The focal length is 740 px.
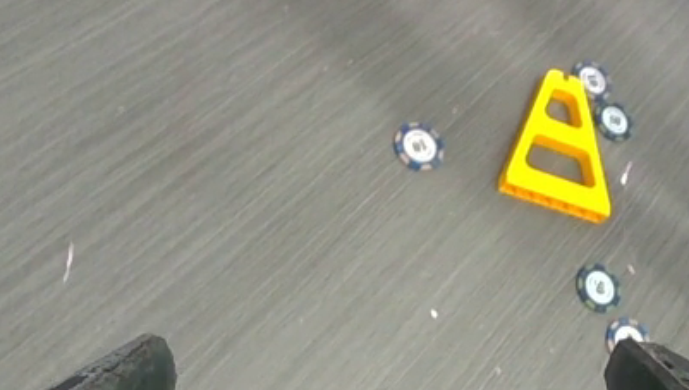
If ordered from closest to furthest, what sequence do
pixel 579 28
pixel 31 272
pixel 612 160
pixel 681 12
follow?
pixel 31 272
pixel 612 160
pixel 579 28
pixel 681 12

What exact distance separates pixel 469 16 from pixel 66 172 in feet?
1.166

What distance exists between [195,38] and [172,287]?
189 mm

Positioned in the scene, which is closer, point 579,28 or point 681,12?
point 579,28

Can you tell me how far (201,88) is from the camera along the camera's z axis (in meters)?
0.544

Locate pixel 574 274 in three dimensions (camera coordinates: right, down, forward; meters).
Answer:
(0.183, 0.063, 0.572)

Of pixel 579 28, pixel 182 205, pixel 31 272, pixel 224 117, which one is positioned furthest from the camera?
pixel 579 28

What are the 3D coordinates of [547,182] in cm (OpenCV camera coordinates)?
(16.2, -0.9, 58.1)

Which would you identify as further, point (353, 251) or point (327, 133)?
point (327, 133)

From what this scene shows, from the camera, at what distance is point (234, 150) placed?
1.740ft

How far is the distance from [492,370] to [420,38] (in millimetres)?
278

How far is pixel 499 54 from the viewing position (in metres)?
0.643

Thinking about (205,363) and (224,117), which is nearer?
(205,363)

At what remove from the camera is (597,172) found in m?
0.602

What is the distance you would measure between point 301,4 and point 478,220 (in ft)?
0.718

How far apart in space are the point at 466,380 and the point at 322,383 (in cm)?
10.4

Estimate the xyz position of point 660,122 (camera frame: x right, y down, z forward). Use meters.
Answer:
(0.294, -0.067, 0.671)

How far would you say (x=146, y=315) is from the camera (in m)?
0.466

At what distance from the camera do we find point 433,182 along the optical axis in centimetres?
56.8

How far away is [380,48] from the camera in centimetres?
60.6

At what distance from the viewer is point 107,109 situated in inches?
20.33

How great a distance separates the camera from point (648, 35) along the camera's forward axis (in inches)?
28.08

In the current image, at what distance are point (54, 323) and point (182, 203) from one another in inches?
4.33
